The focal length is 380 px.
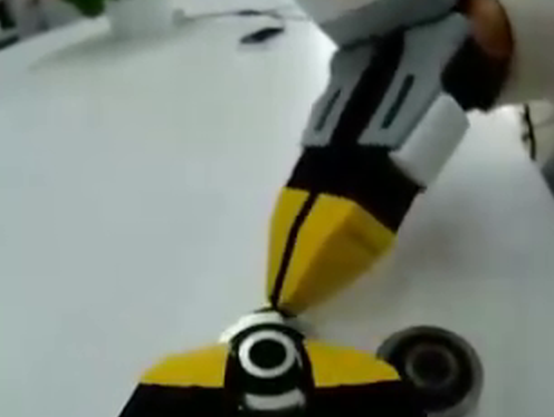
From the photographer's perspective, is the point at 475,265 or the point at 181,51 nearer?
the point at 475,265

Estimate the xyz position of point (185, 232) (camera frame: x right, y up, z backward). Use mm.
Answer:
(-51, -14, -210)

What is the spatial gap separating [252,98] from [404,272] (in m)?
0.250

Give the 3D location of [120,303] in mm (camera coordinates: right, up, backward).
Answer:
(-73, -47, -168)

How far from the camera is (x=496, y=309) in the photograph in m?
0.157

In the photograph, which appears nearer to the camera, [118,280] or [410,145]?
[410,145]

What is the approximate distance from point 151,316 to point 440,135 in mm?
141

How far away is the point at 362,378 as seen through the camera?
0.296 ft

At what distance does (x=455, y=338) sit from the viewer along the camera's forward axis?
12.9 centimetres

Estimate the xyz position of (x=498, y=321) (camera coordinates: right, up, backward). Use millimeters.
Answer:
(101, -54, -151)

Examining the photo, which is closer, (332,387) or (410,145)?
(332,387)

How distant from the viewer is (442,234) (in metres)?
0.202

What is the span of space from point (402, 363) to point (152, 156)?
0.753 feet

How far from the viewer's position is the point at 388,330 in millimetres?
155

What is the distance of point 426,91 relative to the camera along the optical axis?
12.6 cm

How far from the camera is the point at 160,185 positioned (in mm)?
248

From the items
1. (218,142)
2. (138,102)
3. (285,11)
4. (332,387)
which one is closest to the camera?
(332,387)

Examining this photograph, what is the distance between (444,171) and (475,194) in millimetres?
32

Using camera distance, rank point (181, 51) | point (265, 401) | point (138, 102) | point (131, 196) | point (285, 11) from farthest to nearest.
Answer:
point (285, 11), point (181, 51), point (138, 102), point (131, 196), point (265, 401)

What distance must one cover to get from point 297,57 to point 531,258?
1.330 feet

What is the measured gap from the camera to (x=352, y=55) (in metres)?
0.170

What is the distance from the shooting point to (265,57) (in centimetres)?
49.7

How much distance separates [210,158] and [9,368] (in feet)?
0.640
